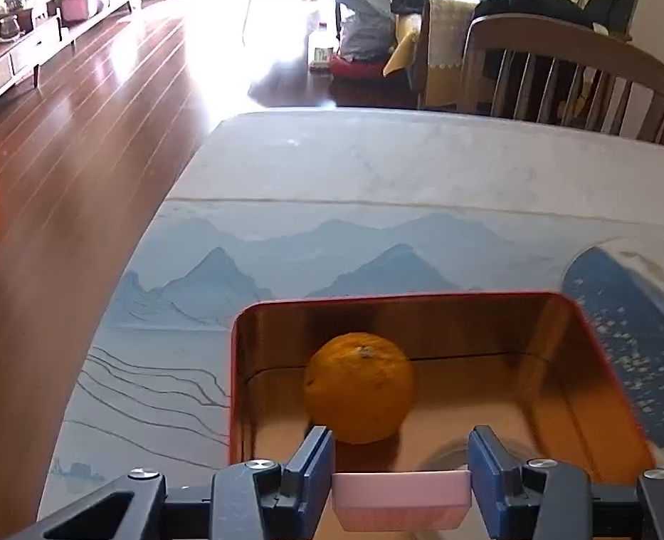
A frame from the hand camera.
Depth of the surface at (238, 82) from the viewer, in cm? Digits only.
261.9
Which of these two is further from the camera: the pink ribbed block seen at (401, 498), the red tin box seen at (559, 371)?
red tin box
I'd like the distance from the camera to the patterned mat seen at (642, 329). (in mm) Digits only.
339
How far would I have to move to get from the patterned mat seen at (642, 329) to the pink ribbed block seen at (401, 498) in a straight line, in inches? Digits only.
11.4
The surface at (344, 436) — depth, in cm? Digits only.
24.1
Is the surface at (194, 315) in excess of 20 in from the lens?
No.
